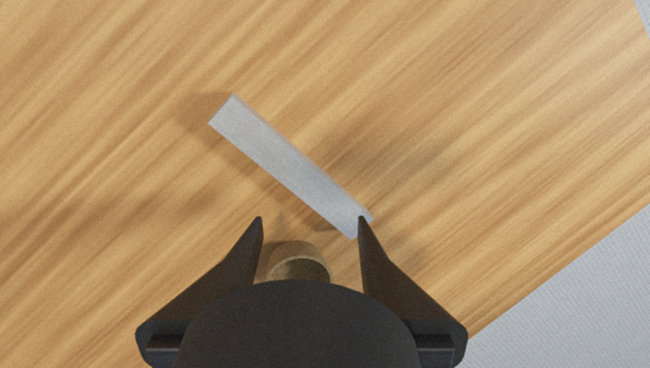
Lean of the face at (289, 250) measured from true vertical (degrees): 6
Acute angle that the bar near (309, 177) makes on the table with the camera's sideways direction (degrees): 45
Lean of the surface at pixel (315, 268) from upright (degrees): 90
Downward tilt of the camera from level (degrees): 66
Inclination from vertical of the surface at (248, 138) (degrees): 90
